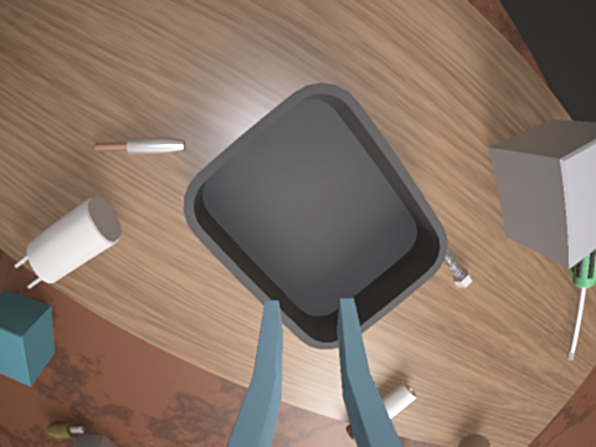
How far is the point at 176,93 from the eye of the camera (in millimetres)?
144

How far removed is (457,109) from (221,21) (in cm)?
12.3

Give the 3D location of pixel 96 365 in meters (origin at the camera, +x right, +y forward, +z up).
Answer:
(-0.122, 0.176, -0.086)

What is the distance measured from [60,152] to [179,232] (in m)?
0.074

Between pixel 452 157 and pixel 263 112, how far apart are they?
0.322 ft

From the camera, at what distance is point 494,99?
6.38 inches

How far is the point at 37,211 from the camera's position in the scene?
147mm

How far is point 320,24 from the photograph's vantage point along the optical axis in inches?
5.62

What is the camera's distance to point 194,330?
175 millimetres

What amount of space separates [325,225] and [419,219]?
0.045 metres

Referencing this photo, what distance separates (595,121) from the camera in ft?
2.995

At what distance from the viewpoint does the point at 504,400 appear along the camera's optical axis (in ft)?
0.755

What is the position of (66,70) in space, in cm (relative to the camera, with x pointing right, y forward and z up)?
(-11.2, 13.2, 7.3)

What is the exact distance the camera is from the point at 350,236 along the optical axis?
16.9 centimetres
